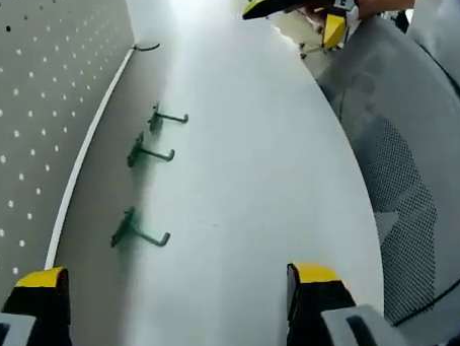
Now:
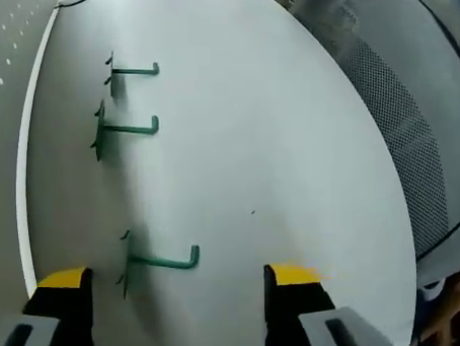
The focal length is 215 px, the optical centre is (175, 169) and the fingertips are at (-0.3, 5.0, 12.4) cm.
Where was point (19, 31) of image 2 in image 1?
[89, 62]
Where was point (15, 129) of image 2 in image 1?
[75, 149]
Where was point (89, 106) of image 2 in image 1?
[133, 134]
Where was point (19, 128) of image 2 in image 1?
[79, 149]
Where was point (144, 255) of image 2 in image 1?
[135, 227]
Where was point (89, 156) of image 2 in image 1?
[124, 163]
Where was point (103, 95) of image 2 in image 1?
[144, 129]
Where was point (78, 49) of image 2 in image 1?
[139, 93]
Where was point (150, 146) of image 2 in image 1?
[164, 167]
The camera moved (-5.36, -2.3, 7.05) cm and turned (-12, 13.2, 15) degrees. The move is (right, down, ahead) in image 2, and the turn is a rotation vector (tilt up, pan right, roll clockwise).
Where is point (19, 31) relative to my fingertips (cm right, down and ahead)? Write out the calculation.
In image 1: (89, 62)
Lens distortion: too large to triangulate
Estimated depth ≈ 13.9 cm
Right of the camera ≈ -15.9 cm
Down from the camera ≈ -14.0 cm
Offset = (right, down, depth) - fingertips = (-15.9, -14.0, 13.9) - (-0.3, 5.0, 12.4) = (-15.6, -19.0, 1.5) cm
Would closing now pinch that exact spot? no
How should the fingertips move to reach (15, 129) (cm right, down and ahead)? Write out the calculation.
In image 1: (75, 149)
Lens distortion: too large to triangulate
Estimated depth ≈ 13.8 cm
Right of the camera ≈ -13.2 cm
Down from the camera ≈ -3.3 cm
Offset = (right, down, depth) - fingertips = (-13.2, -3.3, 13.8) - (-0.3, 5.0, 12.4) = (-12.9, -8.3, 1.4) cm
Would closing now pinch that exact spot? no
